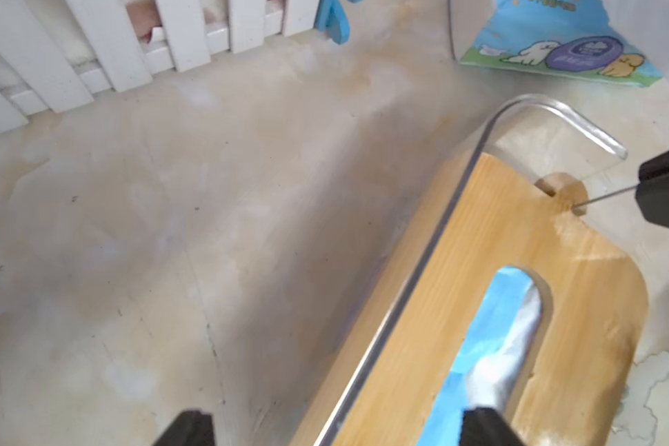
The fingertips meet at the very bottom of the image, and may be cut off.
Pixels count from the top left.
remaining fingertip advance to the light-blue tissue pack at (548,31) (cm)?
Approximately 19.7 cm
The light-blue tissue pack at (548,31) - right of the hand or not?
Yes
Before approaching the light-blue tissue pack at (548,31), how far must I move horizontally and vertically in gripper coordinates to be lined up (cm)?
11.7 cm to the right, 3.9 cm up
